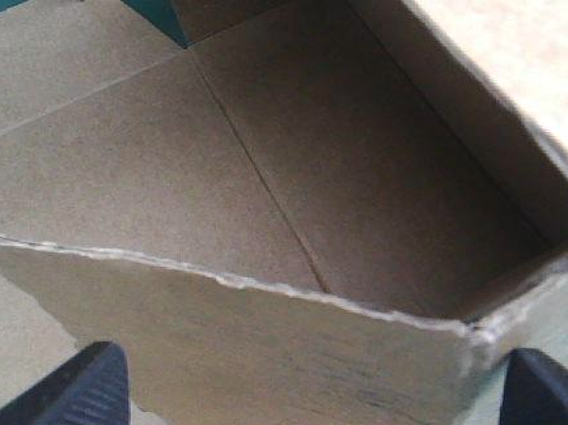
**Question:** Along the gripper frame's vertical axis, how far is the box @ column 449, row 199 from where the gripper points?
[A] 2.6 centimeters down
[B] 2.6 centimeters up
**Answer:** A

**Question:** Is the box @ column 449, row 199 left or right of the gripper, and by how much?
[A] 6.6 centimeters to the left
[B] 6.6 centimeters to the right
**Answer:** B

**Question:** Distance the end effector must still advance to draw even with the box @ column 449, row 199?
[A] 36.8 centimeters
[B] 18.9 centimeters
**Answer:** B

